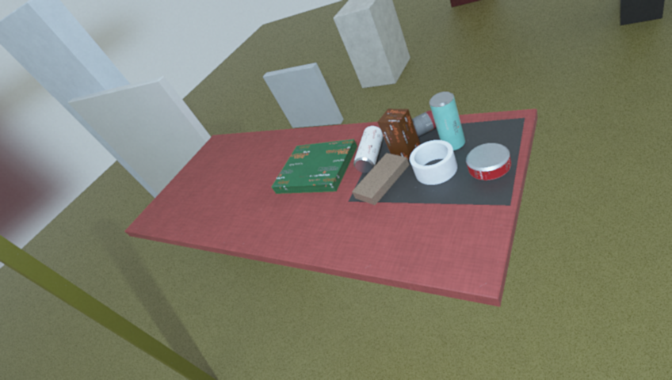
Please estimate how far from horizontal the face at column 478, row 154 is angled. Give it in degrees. Roughly 0 deg
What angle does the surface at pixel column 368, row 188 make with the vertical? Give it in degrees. Roughly 90 deg
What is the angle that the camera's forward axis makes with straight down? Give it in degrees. Roughly 53 deg
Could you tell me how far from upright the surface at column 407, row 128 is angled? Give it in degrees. Roughly 0 deg
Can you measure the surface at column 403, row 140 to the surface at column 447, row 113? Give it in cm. Roughly 12 cm
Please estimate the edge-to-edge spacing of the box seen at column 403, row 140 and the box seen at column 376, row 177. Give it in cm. Roughly 1 cm
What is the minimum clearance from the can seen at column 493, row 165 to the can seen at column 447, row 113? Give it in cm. Roughly 6 cm
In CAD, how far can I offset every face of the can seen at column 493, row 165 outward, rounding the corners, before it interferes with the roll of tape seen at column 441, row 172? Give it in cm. Roughly 3 cm
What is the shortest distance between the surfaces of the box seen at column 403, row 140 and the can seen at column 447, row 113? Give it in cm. Roughly 6 cm
